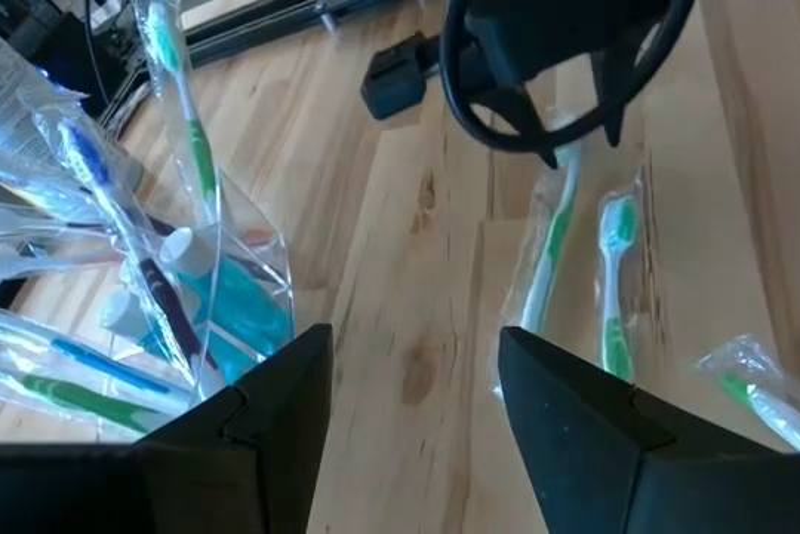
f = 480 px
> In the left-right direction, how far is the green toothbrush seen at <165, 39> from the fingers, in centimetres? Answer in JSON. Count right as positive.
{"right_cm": -11.0}
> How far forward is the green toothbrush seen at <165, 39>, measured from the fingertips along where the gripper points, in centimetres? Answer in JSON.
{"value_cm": 15.7}
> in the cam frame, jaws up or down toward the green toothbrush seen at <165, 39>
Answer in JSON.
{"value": "up"}
